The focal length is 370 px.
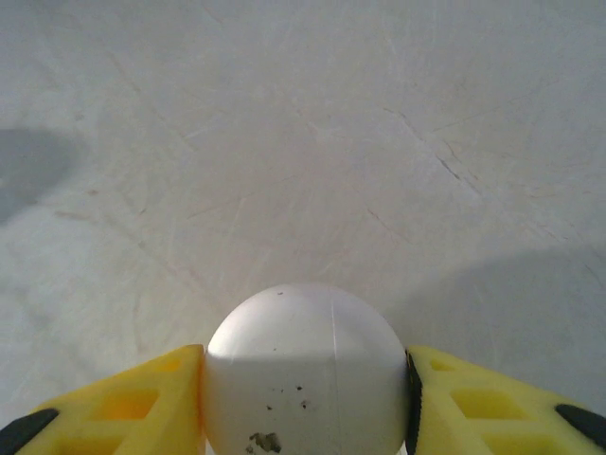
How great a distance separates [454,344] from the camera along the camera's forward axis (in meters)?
0.109

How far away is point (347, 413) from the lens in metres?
0.075

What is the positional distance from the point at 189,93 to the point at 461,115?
0.283 ft

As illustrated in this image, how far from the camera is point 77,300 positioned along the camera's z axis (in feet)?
0.364

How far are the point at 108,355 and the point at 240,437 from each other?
55 millimetres

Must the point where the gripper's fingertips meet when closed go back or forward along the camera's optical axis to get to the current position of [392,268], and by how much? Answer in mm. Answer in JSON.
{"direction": "forward", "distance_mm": 19}

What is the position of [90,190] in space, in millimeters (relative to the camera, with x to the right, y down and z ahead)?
(-64, -12, 114)

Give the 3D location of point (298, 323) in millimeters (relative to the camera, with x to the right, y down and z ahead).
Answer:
(0, 20, 80)

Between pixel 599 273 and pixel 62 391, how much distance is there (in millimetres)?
164

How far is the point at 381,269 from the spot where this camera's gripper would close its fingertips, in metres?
0.038

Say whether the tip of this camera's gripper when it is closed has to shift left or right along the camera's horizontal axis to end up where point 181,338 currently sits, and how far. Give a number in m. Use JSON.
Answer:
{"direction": "left", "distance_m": 0.036}

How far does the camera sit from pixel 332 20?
12.0cm

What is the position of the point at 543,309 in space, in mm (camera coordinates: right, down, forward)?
(73, 24, 110)

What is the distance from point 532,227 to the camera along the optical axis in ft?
0.370

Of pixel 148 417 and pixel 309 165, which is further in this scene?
pixel 309 165

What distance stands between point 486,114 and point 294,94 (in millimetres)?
61

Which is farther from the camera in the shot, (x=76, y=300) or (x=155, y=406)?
(x=76, y=300)

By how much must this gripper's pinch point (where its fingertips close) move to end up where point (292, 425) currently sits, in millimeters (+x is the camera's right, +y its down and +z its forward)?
(-3, 5, -17)

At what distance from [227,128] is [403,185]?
0.189 ft

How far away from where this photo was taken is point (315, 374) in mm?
76

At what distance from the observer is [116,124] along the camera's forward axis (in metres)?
0.117

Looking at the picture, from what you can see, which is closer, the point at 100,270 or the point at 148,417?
the point at 148,417

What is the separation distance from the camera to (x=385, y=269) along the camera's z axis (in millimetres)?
112

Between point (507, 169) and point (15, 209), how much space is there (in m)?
0.153

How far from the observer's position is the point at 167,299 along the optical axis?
0.111m
